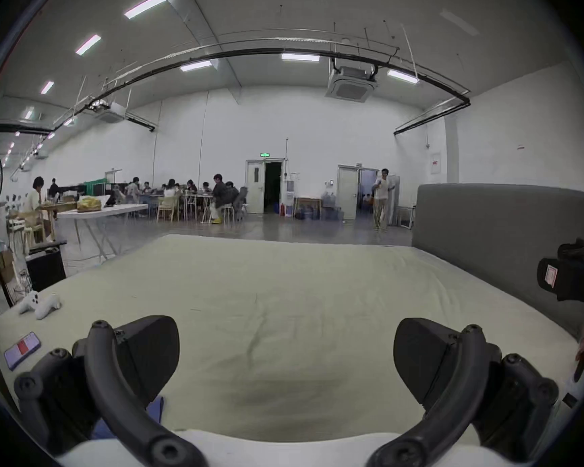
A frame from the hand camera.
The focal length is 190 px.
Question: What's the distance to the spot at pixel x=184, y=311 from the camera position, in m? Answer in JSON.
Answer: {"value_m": 0.48}

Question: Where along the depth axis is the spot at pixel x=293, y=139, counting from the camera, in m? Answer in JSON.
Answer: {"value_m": 6.83}

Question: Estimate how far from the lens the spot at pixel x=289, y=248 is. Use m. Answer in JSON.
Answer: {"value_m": 1.21}

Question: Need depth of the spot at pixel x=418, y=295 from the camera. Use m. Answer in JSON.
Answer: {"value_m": 0.61}

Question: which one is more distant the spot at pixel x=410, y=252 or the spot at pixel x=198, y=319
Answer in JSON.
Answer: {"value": "spot at pixel x=410, y=252"}

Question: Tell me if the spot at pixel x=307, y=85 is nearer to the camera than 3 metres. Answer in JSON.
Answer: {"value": false}

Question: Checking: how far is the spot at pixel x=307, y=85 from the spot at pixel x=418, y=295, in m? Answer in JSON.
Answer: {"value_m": 8.38}

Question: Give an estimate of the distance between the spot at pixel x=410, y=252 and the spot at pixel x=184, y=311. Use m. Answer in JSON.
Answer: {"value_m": 1.37}

